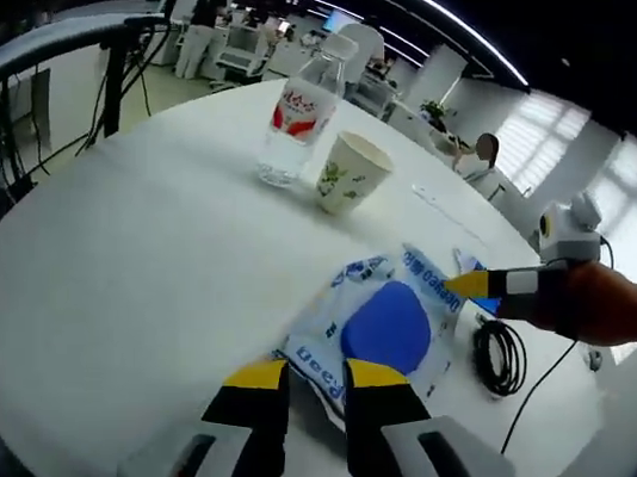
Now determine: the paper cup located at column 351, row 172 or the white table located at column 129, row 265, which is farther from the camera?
The paper cup, it's more distant.
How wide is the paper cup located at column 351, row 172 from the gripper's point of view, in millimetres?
59 millimetres, roughly.
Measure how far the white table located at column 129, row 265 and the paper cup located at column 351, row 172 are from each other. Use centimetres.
Around 21.7 centimetres.
